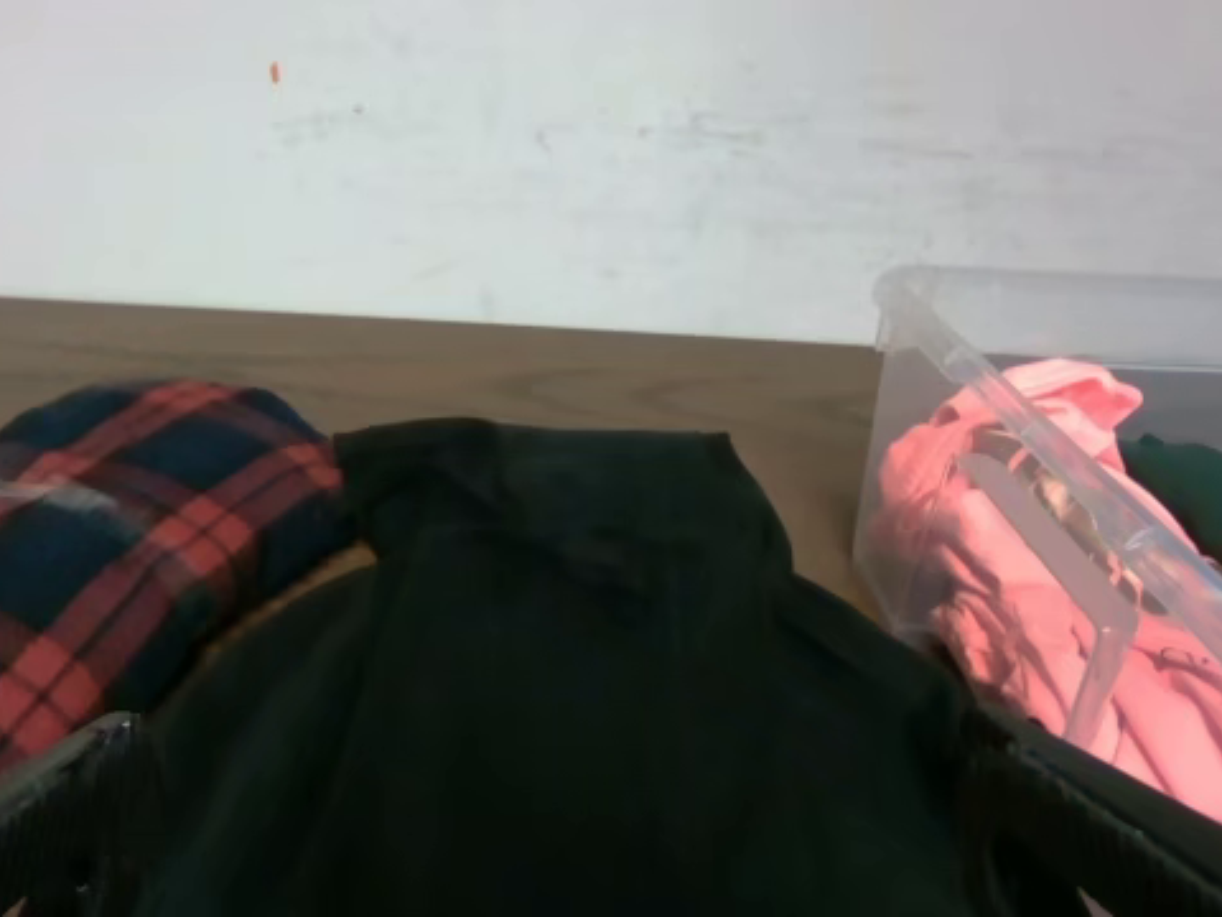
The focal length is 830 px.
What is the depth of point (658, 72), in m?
0.503
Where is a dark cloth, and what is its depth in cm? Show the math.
Location: (563, 722)
Endpoints: (211, 668), (929, 666)
Size in pixels = √((929 − 211)² + (668 − 666)²) = 718 px
Physical size ≈ 24.1 cm
Distance from the camera = focal length × physical size ÷ size in pixels = 830 × 24.1 ÷ 718 = 27.9 cm
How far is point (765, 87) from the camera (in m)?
0.504
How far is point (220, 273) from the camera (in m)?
0.589
